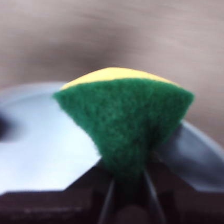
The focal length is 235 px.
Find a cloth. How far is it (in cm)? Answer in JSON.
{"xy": [124, 116], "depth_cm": 9.0}
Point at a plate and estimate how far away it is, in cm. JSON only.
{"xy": [25, 137], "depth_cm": 21.0}
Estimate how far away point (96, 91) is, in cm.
9.2
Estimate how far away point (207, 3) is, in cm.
31.2
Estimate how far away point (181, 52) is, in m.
0.29
